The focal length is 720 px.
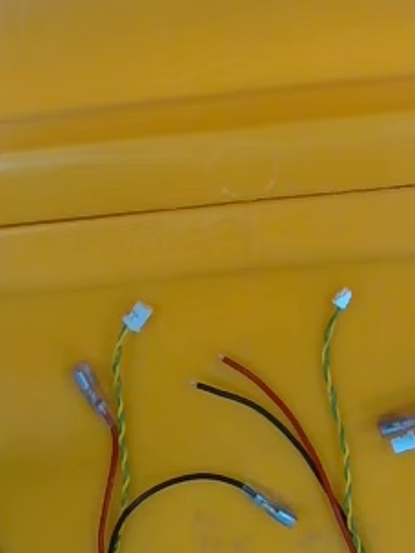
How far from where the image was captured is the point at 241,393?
0.757 ft

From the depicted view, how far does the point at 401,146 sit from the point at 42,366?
0.456 feet

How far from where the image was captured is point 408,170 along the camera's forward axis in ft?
0.479

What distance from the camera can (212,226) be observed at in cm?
15.2

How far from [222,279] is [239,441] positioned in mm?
56

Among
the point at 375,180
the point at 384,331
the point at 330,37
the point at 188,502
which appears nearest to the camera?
the point at 375,180

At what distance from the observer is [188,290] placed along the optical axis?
223mm

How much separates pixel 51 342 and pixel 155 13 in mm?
104

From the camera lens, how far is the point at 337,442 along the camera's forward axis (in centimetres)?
23.3

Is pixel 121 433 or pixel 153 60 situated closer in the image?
pixel 153 60

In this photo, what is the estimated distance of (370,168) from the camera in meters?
0.147

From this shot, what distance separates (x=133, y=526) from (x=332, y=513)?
6.9 cm

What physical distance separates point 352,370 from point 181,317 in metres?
0.057

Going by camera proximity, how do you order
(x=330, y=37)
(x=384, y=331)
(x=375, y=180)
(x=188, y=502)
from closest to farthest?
(x=375, y=180) → (x=330, y=37) → (x=384, y=331) → (x=188, y=502)

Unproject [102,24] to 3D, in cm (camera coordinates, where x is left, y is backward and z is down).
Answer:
(2.8, -20.3, -6.9)

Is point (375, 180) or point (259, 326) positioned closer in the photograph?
point (375, 180)

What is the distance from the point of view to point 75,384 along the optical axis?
0.768 ft

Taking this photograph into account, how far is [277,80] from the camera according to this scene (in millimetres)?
204

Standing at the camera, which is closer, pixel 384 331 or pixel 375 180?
pixel 375 180

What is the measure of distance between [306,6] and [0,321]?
0.429 ft

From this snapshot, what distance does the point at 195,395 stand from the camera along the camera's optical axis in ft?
0.761

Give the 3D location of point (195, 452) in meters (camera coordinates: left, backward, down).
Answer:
(0.004, -0.238, 0.059)

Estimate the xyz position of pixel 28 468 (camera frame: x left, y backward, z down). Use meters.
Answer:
(0.061, -0.244, 0.066)
